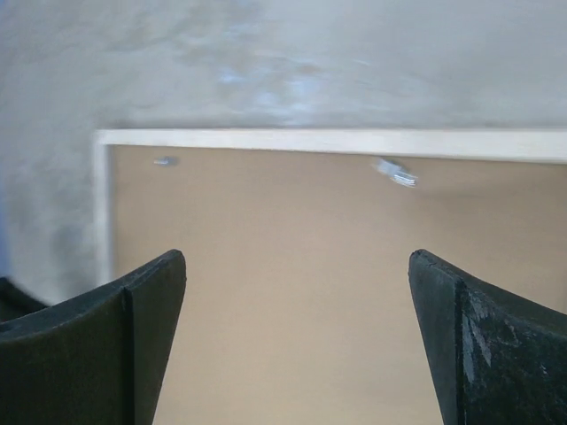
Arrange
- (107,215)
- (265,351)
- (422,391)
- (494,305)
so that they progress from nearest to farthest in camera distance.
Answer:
(494,305) < (422,391) < (265,351) < (107,215)

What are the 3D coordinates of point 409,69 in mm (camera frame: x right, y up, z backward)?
(74, 84, -224)

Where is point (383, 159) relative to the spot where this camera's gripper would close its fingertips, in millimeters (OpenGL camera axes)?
(57, 51, -89)

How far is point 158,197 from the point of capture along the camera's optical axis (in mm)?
374

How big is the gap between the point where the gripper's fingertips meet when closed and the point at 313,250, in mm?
127

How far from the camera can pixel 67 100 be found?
0.460 m

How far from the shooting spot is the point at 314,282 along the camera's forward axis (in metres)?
0.276

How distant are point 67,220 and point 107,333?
0.455 meters

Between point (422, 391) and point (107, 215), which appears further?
point (107, 215)

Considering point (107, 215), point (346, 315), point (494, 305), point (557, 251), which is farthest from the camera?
point (107, 215)

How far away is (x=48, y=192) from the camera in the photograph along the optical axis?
1.678 ft

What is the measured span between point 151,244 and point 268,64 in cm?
21.4

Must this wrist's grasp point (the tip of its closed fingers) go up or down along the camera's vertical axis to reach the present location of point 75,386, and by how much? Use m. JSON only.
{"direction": "down", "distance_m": 0.017}

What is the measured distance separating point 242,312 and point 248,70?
0.193m

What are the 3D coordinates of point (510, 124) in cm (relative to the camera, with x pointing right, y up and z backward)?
(11.9, 4.6, -19.5)

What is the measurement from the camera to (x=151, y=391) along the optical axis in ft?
0.382

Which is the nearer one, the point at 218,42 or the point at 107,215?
the point at 218,42

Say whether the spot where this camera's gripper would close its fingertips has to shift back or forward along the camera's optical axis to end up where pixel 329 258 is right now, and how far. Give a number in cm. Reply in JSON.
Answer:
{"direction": "forward", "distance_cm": 11.9}

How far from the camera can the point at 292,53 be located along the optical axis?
271mm

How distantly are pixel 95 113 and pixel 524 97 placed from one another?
40.7cm

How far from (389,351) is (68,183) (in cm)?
42.0

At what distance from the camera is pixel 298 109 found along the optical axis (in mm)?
272

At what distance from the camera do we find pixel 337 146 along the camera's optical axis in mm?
256

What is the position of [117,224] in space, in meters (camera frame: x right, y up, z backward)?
(-0.178, -0.013, -0.420)

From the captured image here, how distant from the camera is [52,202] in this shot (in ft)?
1.656

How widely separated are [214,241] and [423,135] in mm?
192

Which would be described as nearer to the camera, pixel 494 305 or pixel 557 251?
pixel 494 305
